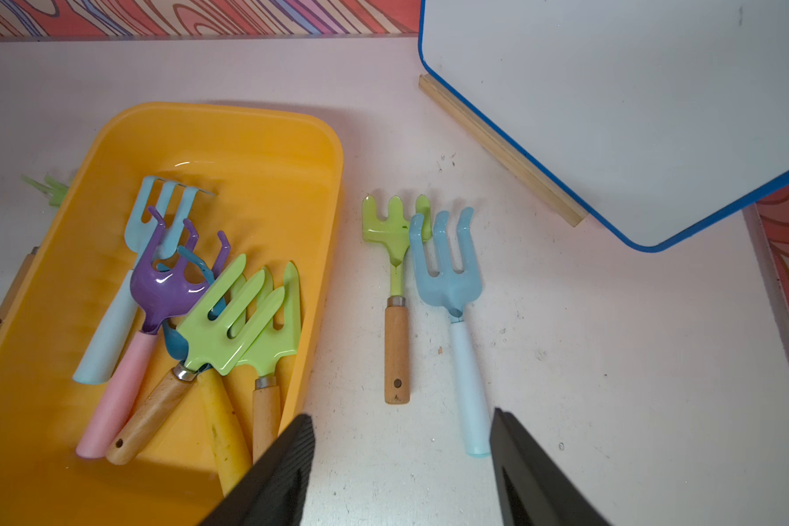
| the blue rake seen at [449, 275] lateral side vs the fingertips | Right. |
| lateral gap from the fingertips to the green rake seen at [395, 252] | 1.5 centimeters left. |
| forward distance from the fingertips along the gripper's pointing direction to the blue rake seen at [449, 275] | 19.6 centimeters. |
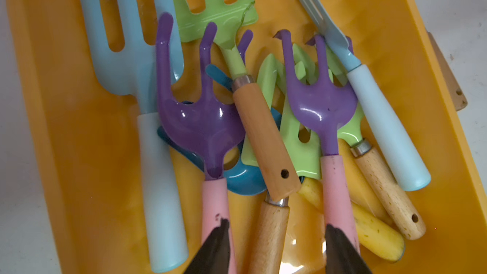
| lateral gap from the fingertips to the wooden handle seen at [266, 252] | 0.6 centimeters left. |
| forward distance from the fingertips along the gripper's pointing direction to the wooden handle seen at [266, 252] | 5.4 centimeters. |
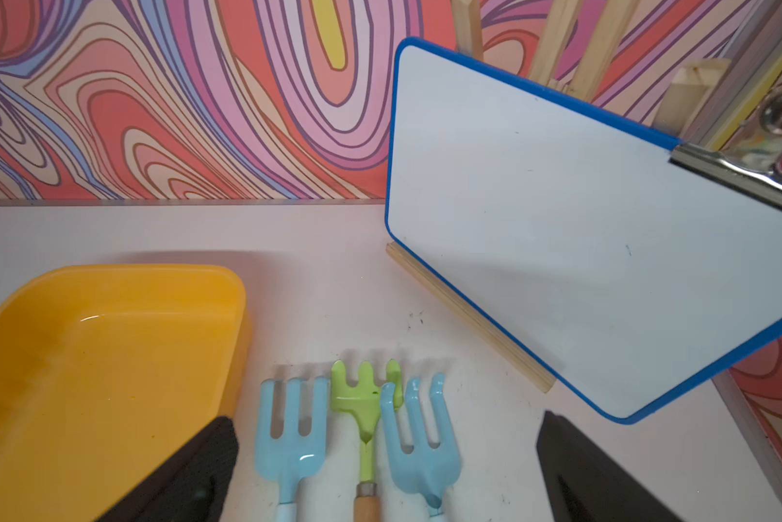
| lateral gap from the fingertips to the whiteboard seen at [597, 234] | 13.6 centimeters right. |
| forward distance from the fingertips along the gripper's pointing direction to the wooden stand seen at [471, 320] | 21.0 centimeters. |
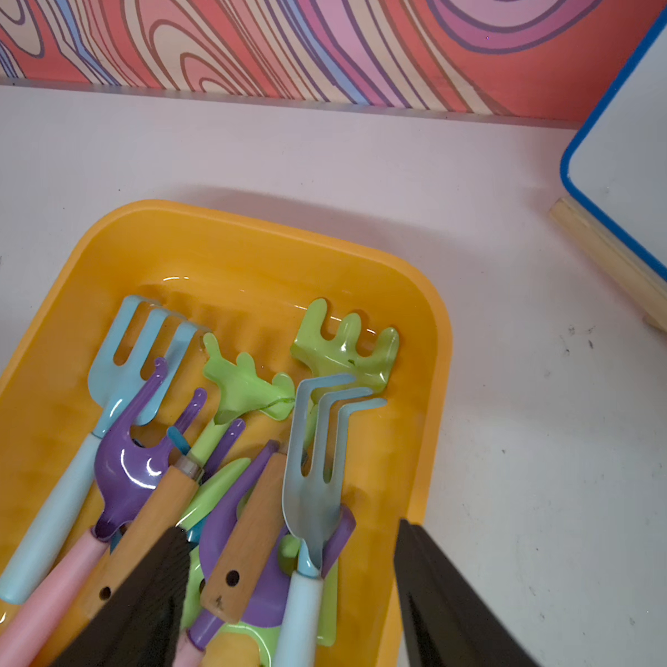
| lateral gap from the fingertips to the light-blue hand rake seen at [315, 461] | 1.0 centimeters right. |
| forward distance from the fingertips along the gripper's pointing direction to the light-blue hand rake seen at [315, 461] | 10.2 centimeters. |
